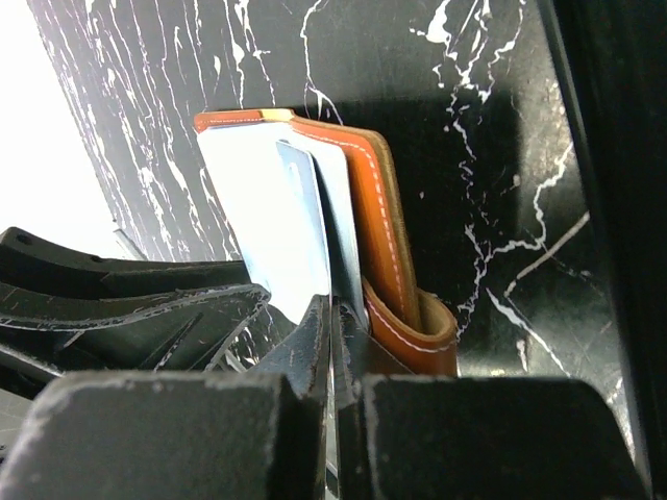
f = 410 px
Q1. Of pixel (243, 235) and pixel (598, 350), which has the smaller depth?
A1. Pixel (598, 350)

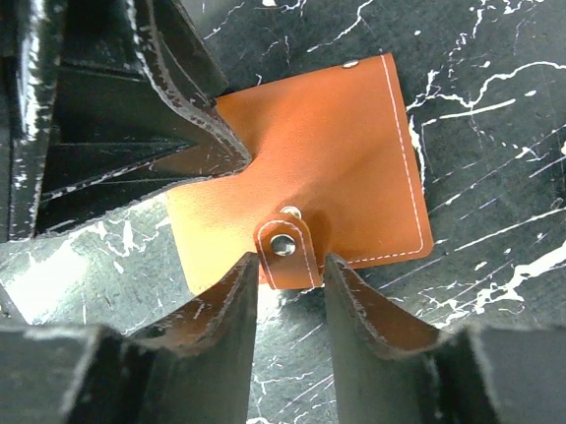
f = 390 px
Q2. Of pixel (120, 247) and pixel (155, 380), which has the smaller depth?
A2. Pixel (155, 380)

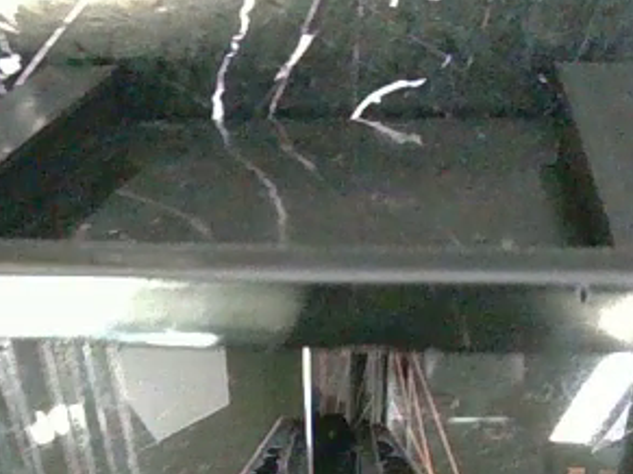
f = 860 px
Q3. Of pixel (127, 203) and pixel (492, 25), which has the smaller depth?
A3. Pixel (127, 203)

